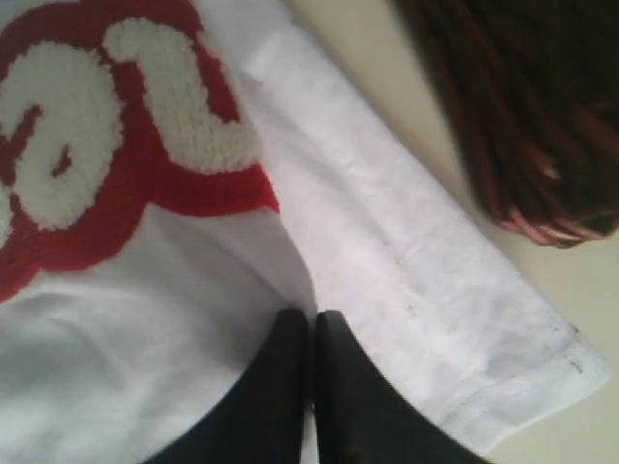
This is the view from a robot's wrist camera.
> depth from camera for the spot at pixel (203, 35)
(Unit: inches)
6.1
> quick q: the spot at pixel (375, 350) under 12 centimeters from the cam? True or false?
false
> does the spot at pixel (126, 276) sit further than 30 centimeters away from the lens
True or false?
false
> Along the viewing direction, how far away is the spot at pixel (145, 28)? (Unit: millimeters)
149
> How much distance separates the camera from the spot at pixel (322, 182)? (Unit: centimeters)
17.3
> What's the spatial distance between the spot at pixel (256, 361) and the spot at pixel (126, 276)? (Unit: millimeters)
67
